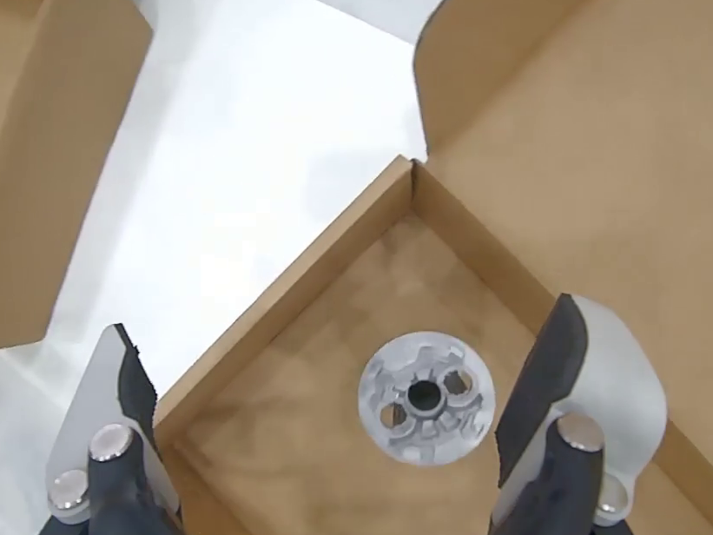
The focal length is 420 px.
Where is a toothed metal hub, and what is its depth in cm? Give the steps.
Position in the image: (426, 392)
Endpoints: (359, 398), (494, 398)
Size in the image = 494 − 359 = 135 px
True size ≈ 5.8 cm
Depth = focal length × true size ÷ size in the image = 420 × 5.8 ÷ 135 = 18.0 cm
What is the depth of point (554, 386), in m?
0.09
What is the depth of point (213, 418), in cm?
24.4
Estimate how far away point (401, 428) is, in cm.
18.0
